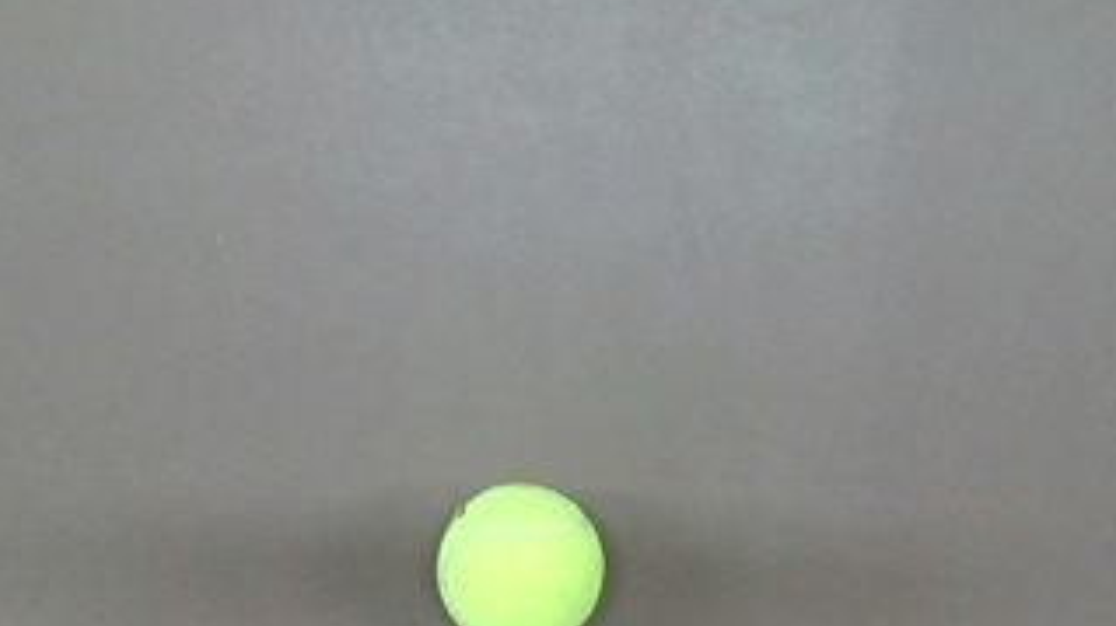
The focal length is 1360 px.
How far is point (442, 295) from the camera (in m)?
0.55
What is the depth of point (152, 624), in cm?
57.9
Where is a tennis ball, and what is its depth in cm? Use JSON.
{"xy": [519, 550], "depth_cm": 45.5}
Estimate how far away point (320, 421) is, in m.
0.56
